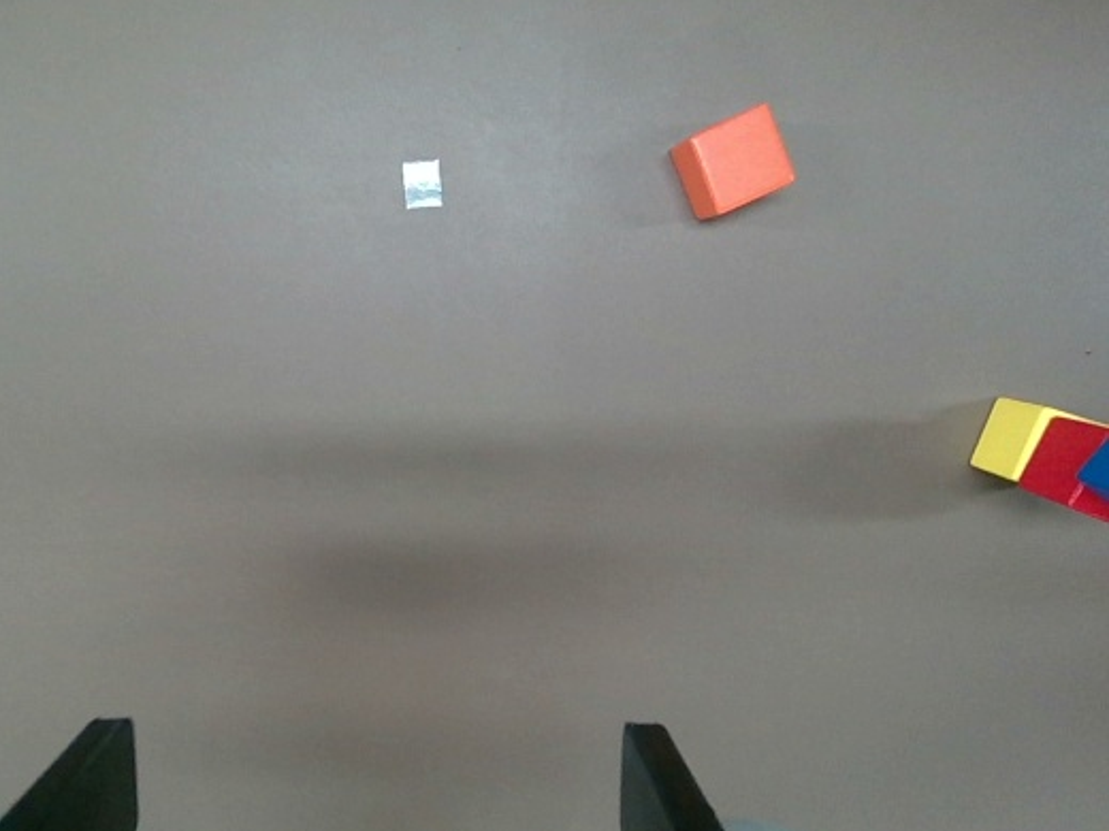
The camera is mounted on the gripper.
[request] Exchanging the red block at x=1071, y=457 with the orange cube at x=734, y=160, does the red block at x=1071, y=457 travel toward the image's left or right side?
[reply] Left
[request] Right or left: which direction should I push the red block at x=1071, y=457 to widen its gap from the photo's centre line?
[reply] Right
